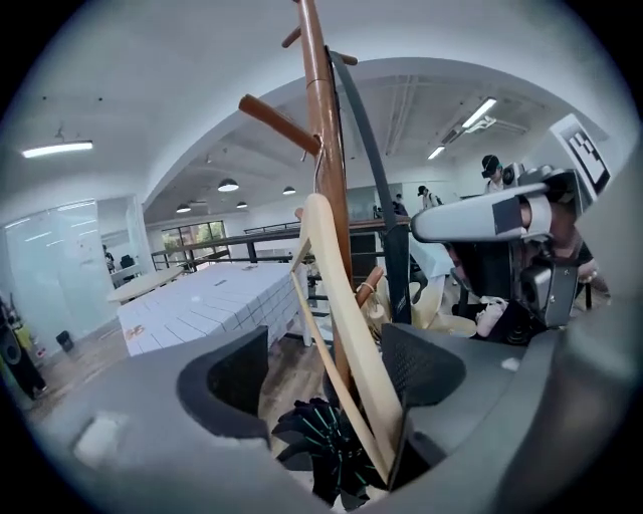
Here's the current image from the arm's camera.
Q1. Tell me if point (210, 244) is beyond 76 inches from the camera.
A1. No.

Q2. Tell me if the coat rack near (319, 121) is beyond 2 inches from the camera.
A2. Yes.

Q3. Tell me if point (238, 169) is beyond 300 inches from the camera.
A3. No.

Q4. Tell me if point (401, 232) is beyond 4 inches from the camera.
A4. Yes.

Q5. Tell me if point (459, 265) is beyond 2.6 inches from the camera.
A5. Yes.

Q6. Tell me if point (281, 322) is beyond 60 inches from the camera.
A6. No.

